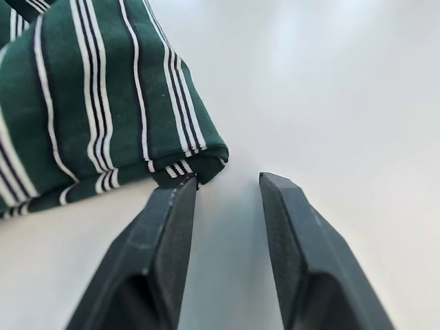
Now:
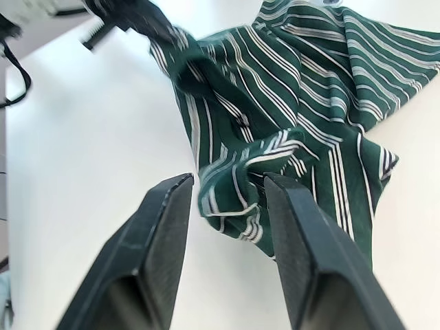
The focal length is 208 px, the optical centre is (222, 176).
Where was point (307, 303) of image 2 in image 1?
on the gripper
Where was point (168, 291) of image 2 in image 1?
on the gripper
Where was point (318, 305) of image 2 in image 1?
on the gripper
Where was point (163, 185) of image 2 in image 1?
on the gripper
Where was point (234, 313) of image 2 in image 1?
out of view
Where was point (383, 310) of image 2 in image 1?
on the gripper
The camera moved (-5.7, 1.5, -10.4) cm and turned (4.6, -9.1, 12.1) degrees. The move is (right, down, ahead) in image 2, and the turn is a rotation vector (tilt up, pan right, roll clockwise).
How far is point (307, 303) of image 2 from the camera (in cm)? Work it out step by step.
In image 1: it moves with the camera, so can't triangulate
Depth ~ 5.8 cm
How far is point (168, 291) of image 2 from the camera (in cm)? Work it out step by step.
In image 1: it moves with the camera, so can't triangulate
Depth ~ 6.7 cm
